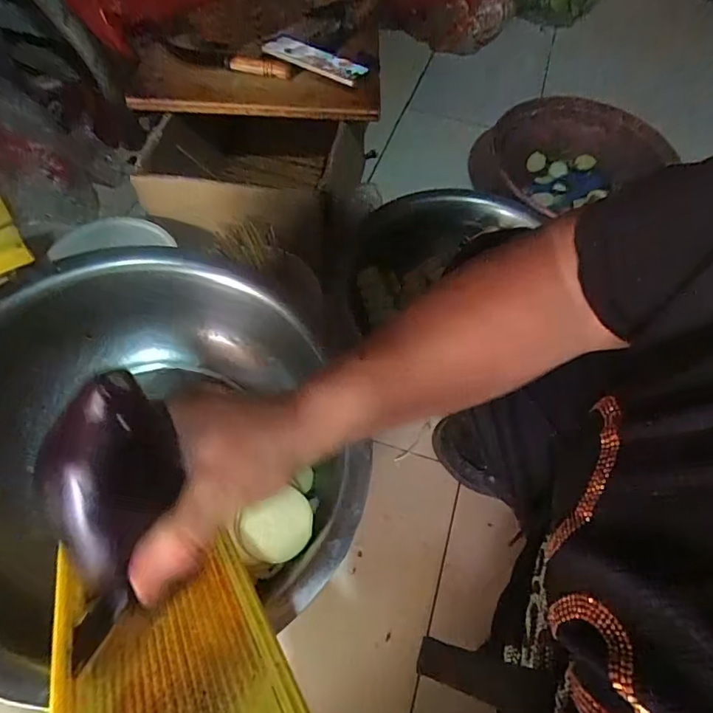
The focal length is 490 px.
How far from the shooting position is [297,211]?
0.720 metres

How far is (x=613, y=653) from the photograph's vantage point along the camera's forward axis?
0.600 ft

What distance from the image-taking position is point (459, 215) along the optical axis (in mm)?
845

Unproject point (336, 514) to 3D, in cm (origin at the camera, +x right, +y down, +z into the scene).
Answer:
(-1.5, 12.2, 37.9)

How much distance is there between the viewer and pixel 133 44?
819 millimetres

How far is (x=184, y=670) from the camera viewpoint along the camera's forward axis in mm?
231

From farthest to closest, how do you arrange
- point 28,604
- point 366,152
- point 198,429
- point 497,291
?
point 366,152 → point 28,604 → point 497,291 → point 198,429

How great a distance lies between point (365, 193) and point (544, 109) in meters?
0.391

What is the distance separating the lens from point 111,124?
3.412 ft

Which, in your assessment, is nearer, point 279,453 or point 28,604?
point 279,453

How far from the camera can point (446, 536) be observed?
693 millimetres

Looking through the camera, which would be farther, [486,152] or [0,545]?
[486,152]

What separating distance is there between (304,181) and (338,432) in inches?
33.41

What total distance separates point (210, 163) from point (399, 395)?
836mm

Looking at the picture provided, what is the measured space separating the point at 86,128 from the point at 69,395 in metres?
0.700

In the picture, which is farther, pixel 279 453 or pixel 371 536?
pixel 371 536

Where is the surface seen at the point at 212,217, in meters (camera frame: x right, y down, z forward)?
(-0.209, -0.203, 0.719)

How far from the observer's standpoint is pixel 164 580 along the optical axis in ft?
0.788

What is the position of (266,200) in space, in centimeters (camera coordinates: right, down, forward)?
(-12.7, -22.1, 69.7)

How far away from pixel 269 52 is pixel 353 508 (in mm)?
701

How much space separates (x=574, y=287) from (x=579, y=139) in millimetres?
894

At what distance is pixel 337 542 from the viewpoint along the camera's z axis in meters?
0.371

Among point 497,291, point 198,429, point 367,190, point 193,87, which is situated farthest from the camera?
point 367,190
